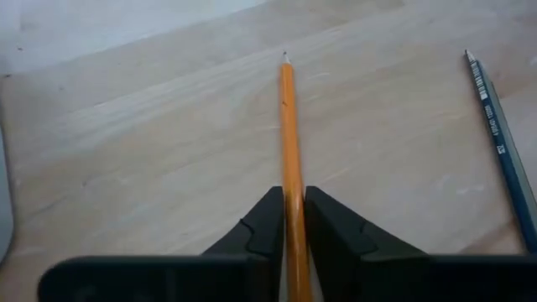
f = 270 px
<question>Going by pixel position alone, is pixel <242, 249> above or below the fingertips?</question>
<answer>below</answer>
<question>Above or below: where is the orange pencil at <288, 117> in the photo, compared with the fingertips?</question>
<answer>above</answer>
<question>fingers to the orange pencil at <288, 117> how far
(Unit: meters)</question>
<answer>0.034 m</answer>
